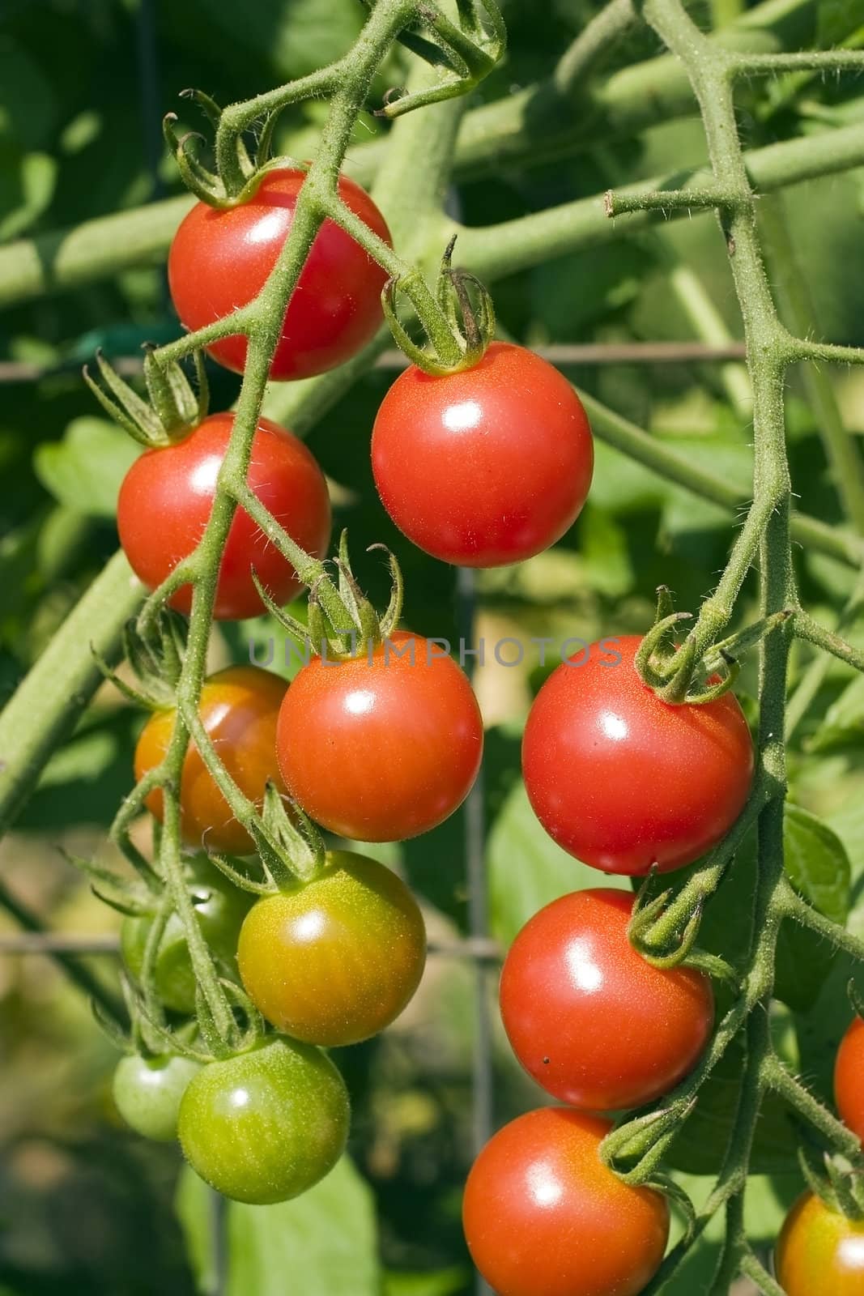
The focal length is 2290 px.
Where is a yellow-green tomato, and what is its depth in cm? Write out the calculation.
Position in the image: (333, 952)
Edge pixels: (263, 1014), (406, 889)
Size in the image = sqrt((406 - 263)**2 + (1014 - 889)**2) = 190 px
Physical size ~ 2.4 cm
Distance from the camera = focal length * physical size / size in the image = 2290 * 2.4 / 190 = 28.9 cm
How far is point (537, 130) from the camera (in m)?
0.403
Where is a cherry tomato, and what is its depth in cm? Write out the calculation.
Position in the image: (631, 765)
Edge pixels: (535, 700), (727, 829)
Size in the image = sqrt((727 - 535)**2 + (829 - 700)**2) = 231 px
Physical size ~ 2.9 cm
Distance from the camera = focal length * physical size / size in the image = 2290 * 2.9 / 231 = 28.7 cm
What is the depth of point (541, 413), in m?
0.289
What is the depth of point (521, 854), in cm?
42.7
